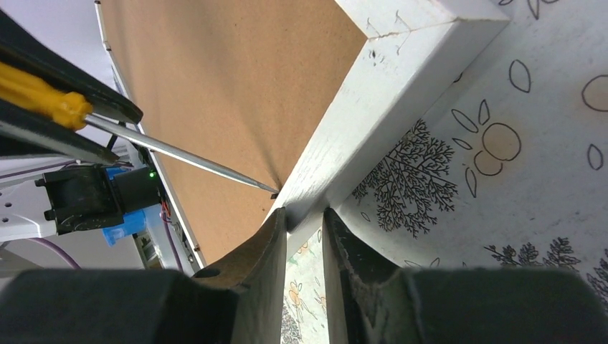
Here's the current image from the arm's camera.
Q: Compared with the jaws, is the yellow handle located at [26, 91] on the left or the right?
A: left
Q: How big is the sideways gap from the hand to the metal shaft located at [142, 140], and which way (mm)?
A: 73 left
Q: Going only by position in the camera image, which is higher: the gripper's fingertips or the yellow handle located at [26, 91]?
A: the yellow handle located at [26, 91]
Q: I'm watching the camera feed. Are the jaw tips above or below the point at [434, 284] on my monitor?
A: above
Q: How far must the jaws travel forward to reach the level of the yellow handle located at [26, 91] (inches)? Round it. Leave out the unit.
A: 1
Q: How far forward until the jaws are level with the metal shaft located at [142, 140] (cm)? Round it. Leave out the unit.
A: 2
